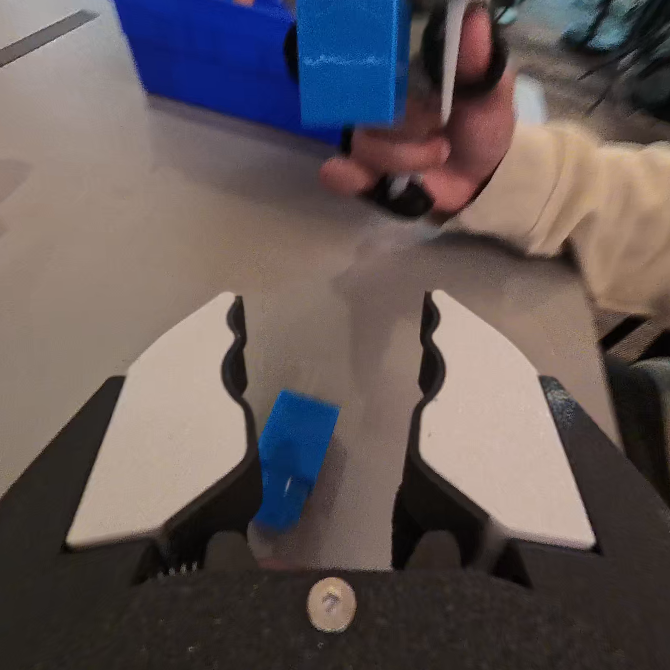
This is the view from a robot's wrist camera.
(1) How far away does pixel (261, 35) sit from the point where this was shot (centimetres)?
Solution: 32.7 cm
(2) Checking: how far is the single blue block at (296, 459) from my camera right now (centimetres)?
Solution: 18.5 cm
(3) How far from the camera would you say the blue bin at (194, 34) is (centimetres)?
Solution: 34.2 cm
(4) Of pixel (170, 156) and the grey table at (64, 259), which sits deeper in the scene?
Solution: Pixel (170, 156)
(5) Depth to pixel (24, 226), please. I need it in centimetres.
Solution: 28.3 cm
(6) In terms of distance to the camera, which is greater: pixel (281, 257) or pixel (93, 86)?
Solution: Pixel (93, 86)
(7) depth of pixel (277, 89)
I need it in centimetres.
Solution: 36.4 cm
(8) Pixel (657, 176) — depth (centimetres)?
Solution: 31.7 cm
